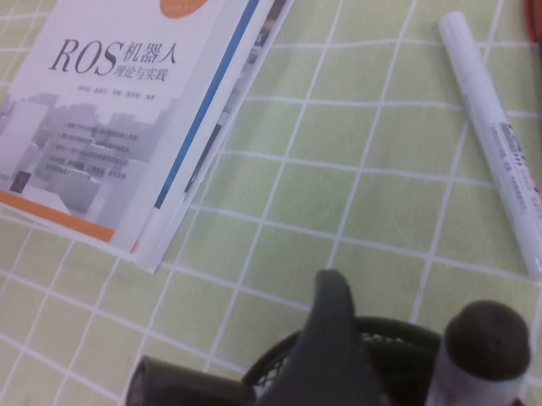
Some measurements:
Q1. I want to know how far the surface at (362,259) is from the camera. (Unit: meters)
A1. 0.254 m

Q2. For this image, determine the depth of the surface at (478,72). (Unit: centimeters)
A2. 25.1 cm

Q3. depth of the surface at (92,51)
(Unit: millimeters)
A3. 375 mm

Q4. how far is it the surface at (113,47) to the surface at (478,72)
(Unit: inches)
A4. 9.6 in

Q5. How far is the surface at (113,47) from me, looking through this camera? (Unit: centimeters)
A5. 36.5 cm

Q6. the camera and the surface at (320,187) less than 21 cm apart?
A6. no

